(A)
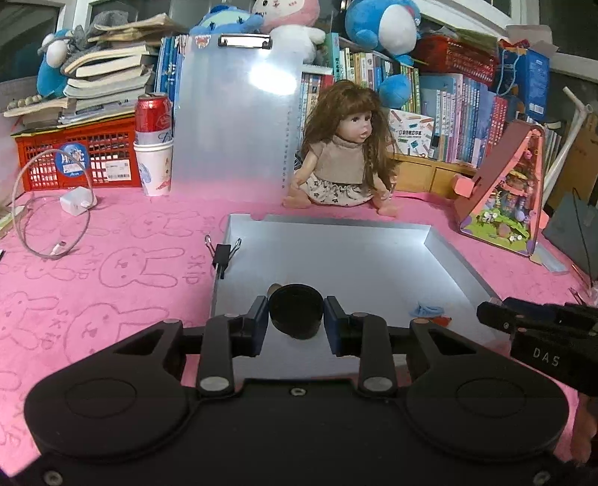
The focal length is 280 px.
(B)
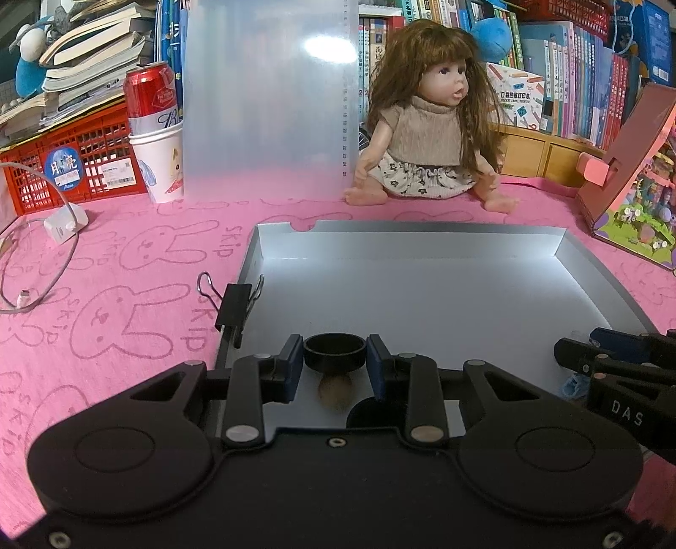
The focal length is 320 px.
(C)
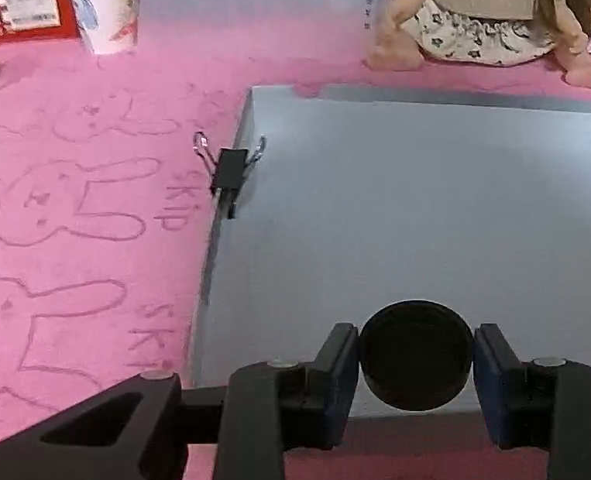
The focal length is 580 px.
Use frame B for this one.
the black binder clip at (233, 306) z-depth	16.5 centimeters
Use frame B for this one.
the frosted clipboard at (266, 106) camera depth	34.1 centimeters
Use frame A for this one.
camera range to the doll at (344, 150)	47.7 centimeters
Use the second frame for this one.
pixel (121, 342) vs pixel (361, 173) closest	pixel (121, 342)
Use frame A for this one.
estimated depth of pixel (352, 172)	49.3 centimeters
